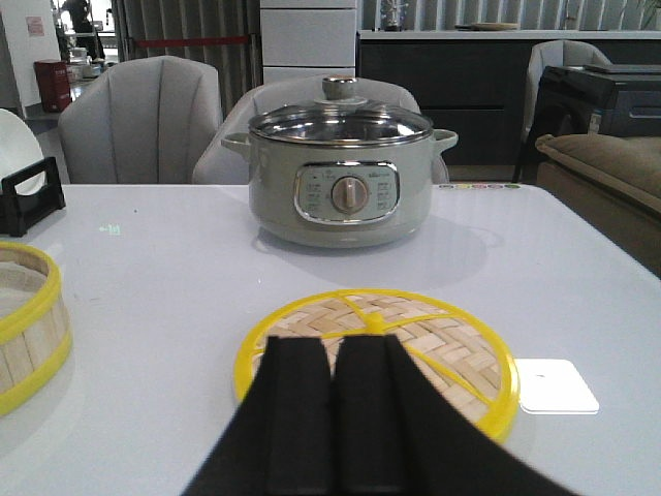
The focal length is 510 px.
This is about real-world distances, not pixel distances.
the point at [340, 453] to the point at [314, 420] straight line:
0.7 cm
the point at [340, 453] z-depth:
8.5 cm
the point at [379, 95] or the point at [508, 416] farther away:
The point at [379, 95]
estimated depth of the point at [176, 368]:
42.3 cm
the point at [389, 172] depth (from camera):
57.5 cm
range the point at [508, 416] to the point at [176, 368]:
25.9 cm
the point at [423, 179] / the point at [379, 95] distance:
43.8 cm
